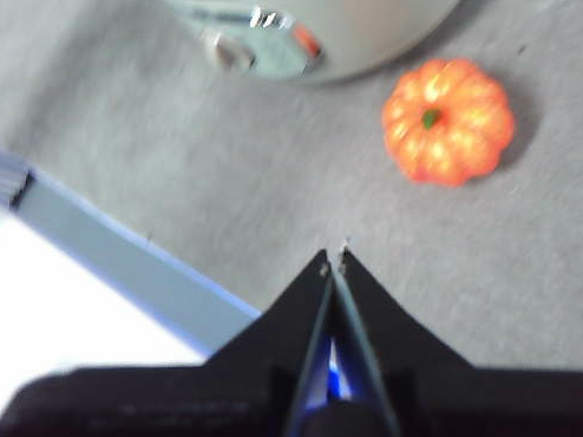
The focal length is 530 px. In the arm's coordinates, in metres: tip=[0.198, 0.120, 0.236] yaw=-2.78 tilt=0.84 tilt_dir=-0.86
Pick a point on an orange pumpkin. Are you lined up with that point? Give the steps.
Orange pumpkin: at (449, 125)
Spot straight below the gripper: (459, 342)
Offset right in the image ≈ 0.011 m
Offset up in the image ≈ 0.120 m
Image right, in the arm's axes = (cos(yaw), sin(yaw)) = (cos(-2.78), sin(-2.78)) = (-0.935, -0.354)
Image up, in the arm's axes = (-sin(yaw), cos(yaw)) = (0.354, -0.935)
Move = offset right · image right + offset up · image up = 0.011 · (-0.935, -0.354) + 0.120 · (0.354, -0.935) = (0.032, -0.116) m
New position = tip + move = (0.198, 0.120) + (0.032, -0.116) = (0.230, 0.004) m
Length of the move = √(0.032² + (-0.116)²) = 0.120 m
Lined up (within 0.02 m)? 0.120 ≥ 0.02, so no
